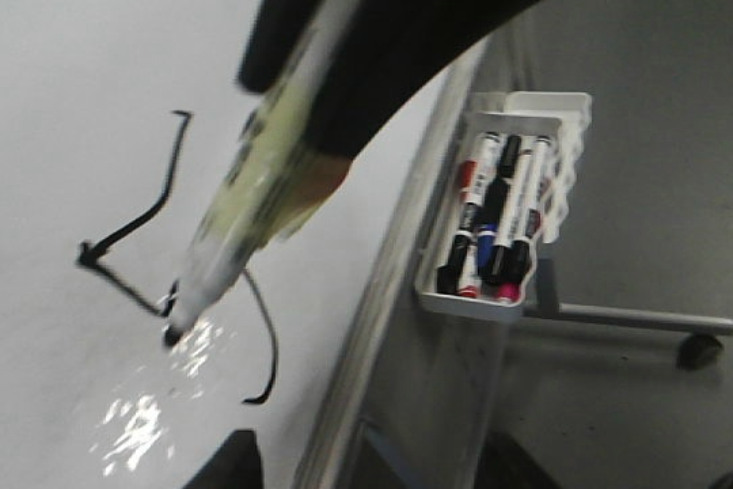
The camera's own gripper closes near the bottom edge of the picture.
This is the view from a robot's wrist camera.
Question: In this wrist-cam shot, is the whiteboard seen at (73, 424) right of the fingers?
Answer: no

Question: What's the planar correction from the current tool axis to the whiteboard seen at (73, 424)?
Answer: 11.1 cm to the left and 6.8 cm down

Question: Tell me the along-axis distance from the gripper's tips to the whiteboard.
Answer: 12.9 cm

